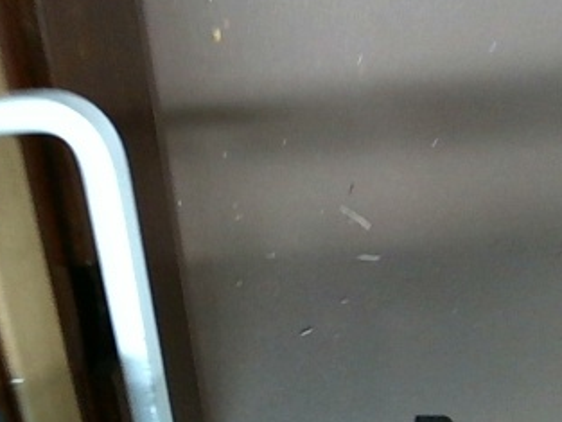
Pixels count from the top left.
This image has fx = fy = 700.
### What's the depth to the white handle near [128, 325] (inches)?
Depth: 6.8 in.

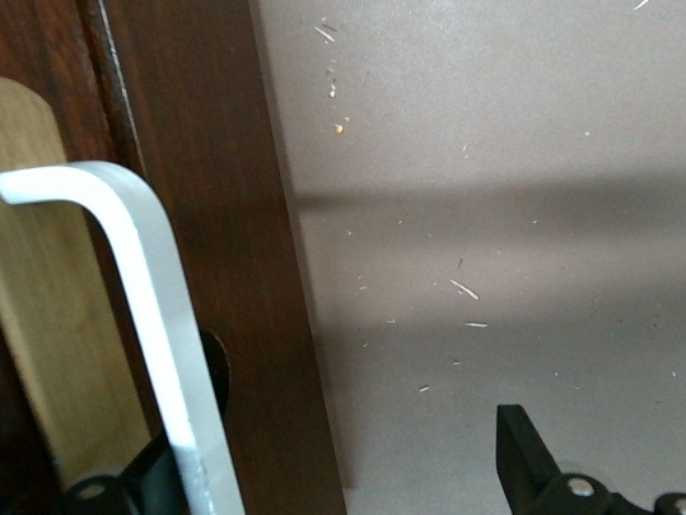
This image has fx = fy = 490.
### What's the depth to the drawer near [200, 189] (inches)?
Depth: 7.1 in.

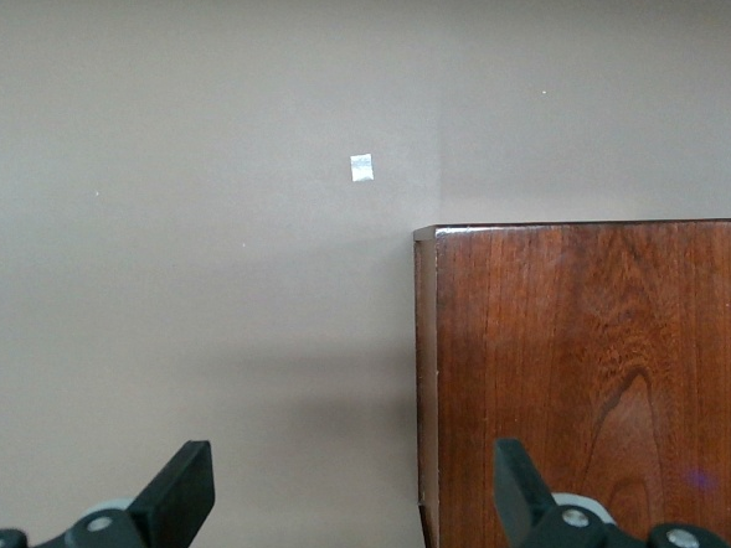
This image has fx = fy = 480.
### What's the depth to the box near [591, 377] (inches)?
Depth: 14.3 in.

